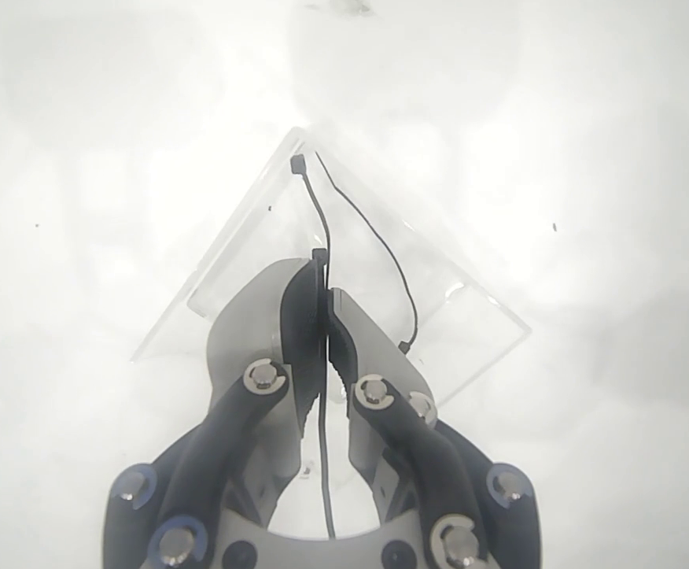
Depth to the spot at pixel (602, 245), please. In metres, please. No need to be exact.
0.15 metres.
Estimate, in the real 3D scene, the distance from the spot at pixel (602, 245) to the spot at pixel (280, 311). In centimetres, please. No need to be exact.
14 centimetres.
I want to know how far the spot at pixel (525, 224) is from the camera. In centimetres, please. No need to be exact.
15 centimetres.
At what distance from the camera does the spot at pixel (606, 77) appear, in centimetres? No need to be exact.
13 centimetres.
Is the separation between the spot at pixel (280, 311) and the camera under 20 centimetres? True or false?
True.
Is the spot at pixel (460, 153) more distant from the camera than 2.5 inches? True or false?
True.
